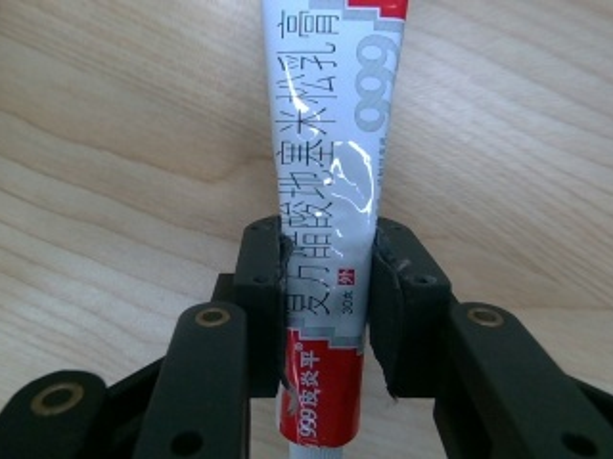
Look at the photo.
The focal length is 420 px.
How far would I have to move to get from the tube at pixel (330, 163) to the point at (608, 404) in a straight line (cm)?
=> 5.6 cm
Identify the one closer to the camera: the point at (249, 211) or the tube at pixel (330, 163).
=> The tube at pixel (330, 163)
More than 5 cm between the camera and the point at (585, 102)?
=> Yes
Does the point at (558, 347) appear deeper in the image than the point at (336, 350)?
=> Yes
